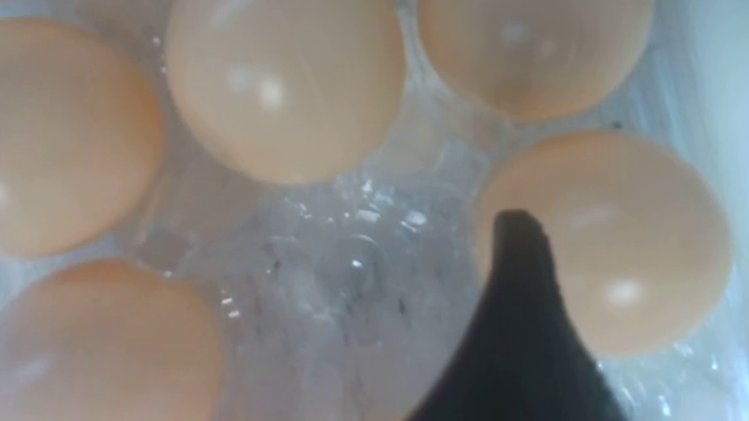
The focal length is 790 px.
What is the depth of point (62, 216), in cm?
13.8
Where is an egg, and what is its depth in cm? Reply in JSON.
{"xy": [83, 136], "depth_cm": 13.7}
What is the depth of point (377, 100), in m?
0.140
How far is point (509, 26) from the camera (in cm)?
13.9
